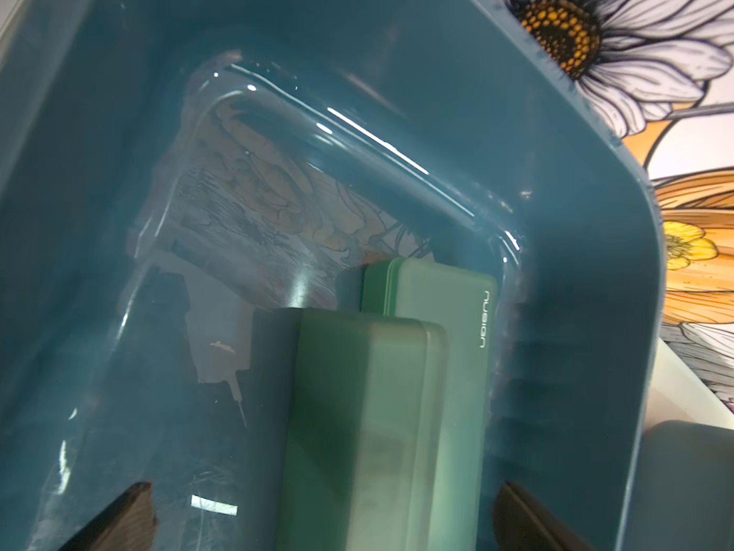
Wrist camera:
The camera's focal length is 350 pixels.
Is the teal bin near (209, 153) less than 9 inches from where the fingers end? yep
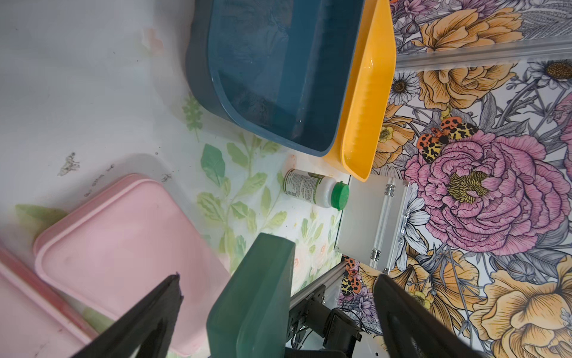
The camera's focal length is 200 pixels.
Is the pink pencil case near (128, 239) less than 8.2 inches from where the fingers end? yep
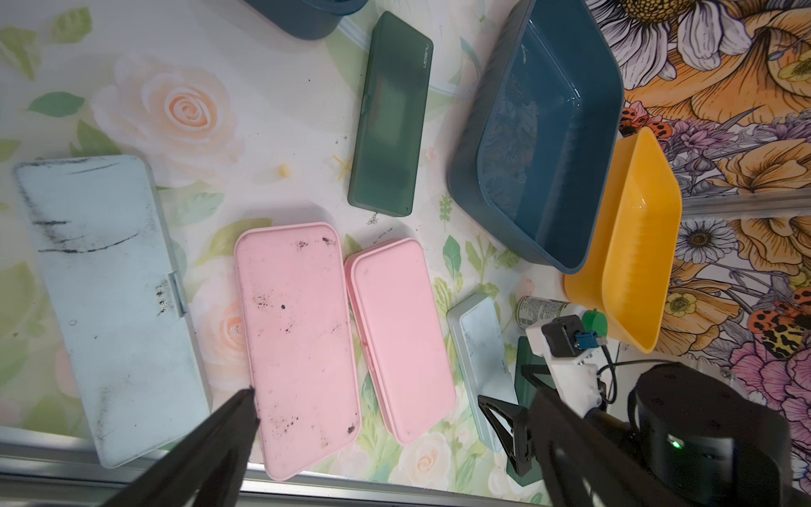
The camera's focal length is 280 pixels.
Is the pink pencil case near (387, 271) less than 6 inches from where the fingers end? nope
